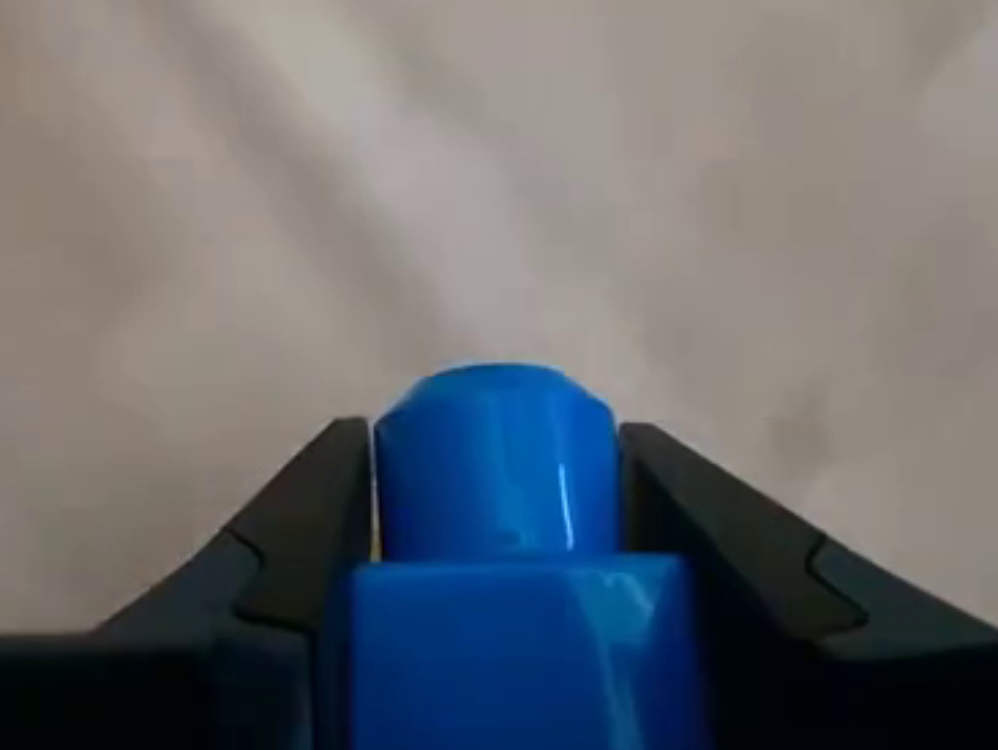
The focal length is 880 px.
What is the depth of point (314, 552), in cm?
6.9
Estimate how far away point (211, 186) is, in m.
0.282
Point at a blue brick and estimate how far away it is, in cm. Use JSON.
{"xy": [494, 525], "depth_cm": 8.1}
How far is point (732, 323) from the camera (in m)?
0.294
